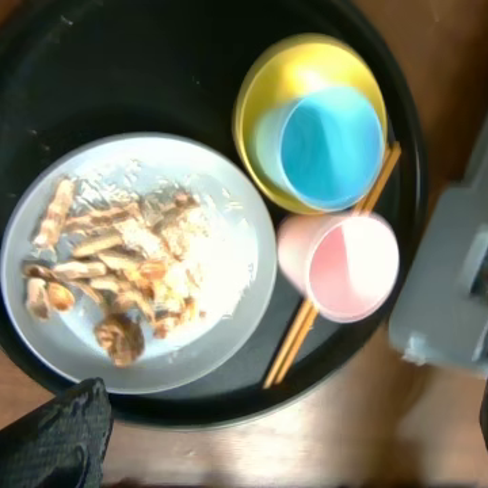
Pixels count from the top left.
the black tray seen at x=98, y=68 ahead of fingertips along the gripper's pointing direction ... 23.8 cm
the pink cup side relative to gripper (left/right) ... right
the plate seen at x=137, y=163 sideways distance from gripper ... 11.1 cm left
